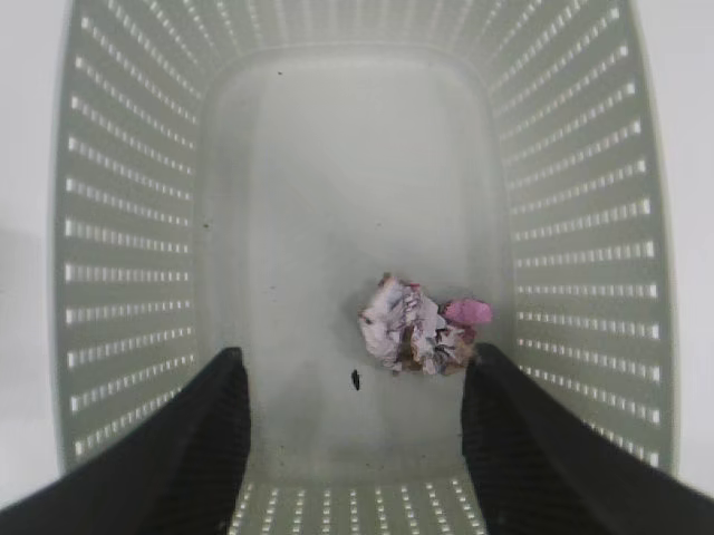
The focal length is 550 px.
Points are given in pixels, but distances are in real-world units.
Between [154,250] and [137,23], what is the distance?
0.072m

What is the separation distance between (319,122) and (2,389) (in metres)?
0.168

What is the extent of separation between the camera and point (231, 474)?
0.103m

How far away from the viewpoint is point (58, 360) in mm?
135

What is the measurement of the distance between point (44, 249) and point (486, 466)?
201mm

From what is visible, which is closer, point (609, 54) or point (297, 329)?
point (609, 54)

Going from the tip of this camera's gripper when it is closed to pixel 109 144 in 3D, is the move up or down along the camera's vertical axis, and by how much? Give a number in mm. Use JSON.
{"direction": "up", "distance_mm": 56}

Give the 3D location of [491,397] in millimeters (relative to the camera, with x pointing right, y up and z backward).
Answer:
(24, -27, -98)

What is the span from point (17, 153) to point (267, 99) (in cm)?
10.6

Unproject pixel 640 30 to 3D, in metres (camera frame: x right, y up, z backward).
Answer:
(0.077, 0.059, -0.150)

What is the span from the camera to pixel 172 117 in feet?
0.655

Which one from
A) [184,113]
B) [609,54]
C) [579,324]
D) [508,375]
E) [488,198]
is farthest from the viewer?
[488,198]

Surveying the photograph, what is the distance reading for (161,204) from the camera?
7.64 inches

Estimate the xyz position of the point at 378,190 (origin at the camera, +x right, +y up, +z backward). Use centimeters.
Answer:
(0.8, 2.4, -23.3)

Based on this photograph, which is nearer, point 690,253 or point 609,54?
point 609,54

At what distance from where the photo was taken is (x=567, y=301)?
0.189 m

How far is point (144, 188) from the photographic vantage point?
0.182m

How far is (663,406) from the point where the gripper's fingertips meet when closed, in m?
0.085

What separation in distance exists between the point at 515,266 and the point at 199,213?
0.426 feet

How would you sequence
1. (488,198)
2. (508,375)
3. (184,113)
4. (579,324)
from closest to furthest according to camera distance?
(508,375) < (579,324) < (184,113) < (488,198)

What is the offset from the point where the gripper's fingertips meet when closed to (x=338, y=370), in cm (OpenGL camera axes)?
(-0.7, -2.6, -10.5)

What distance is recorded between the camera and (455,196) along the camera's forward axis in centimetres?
23.4

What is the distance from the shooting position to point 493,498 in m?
0.100

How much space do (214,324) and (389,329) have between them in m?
0.072

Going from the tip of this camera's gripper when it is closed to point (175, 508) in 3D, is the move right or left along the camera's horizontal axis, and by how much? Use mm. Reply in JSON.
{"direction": "left", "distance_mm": 23}

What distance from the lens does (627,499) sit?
6.5 cm
